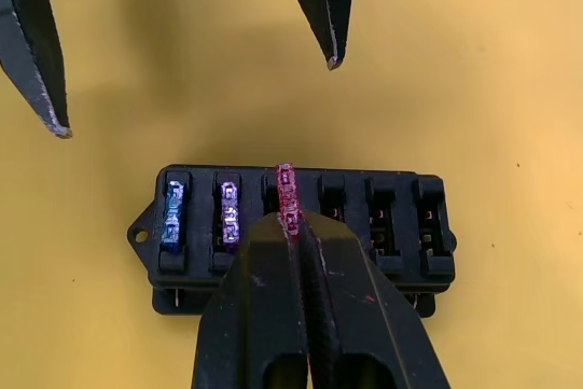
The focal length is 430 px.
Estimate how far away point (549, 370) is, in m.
0.142
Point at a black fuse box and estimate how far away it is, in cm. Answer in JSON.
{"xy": [396, 210], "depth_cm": 13.0}
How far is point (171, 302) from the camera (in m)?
0.132
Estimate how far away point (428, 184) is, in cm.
13.2
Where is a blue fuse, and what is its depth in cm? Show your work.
Location: (172, 219)
Edges: (169, 252), (176, 181)
Span in pixels = sqrt((176 - 169)**2 + (252 - 181)**2) = 71 px
Actual span ~ 2.1 cm
Depth = focal length * actual span / span in pixels = 430 * 2.1 / 71 = 12.7 cm
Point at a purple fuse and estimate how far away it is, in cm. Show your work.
Location: (230, 194)
Edges: (229, 182), (231, 250)
Span in pixels = sqrt((231 - 229)**2 + (250 - 182)**2) = 68 px
Actual span ~ 2.0 cm
Depth = focal length * actual span / span in pixels = 430 * 2.0 / 68 = 12.6 cm
